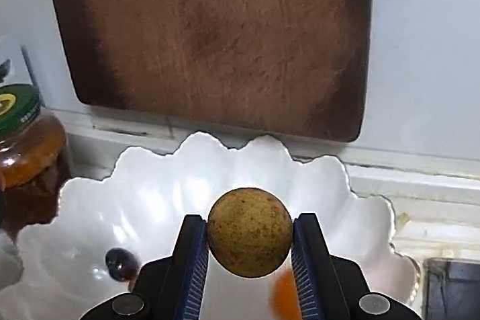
> Can I get the width of the yellow-green fruit at pixel (248, 226), in cm? Leave out the unit.
2.4
> How far is the yellow-green fruit at pixel (248, 226) from me, looking through this camera, in cm? Leave out the unit.
11.3
